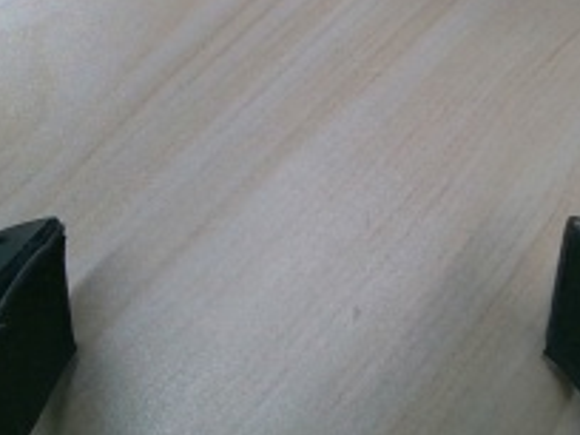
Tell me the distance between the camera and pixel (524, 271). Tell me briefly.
Looking through the camera, pixel (524, 271) is about 12.6 cm away.

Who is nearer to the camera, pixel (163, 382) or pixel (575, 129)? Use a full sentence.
Between pixel (575, 129) and pixel (163, 382), the nearer to the camera turns out to be pixel (163, 382).

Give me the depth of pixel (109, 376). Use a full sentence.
In this image, the depth of pixel (109, 376) is roughly 11.1 cm.

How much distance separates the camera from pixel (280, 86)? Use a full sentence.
The distance between the camera and pixel (280, 86) comes out to 14.3 cm.

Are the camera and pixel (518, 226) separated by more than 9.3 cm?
Yes.

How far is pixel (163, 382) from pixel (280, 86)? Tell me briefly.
Pixel (163, 382) and pixel (280, 86) sit about 7.1 cm from each other.

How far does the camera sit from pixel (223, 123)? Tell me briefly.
Measured from the camera, pixel (223, 123) is 13.7 cm away.

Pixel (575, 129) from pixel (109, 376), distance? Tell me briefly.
The straight-line distance between pixel (575, 129) and pixel (109, 376) is 11.3 cm.

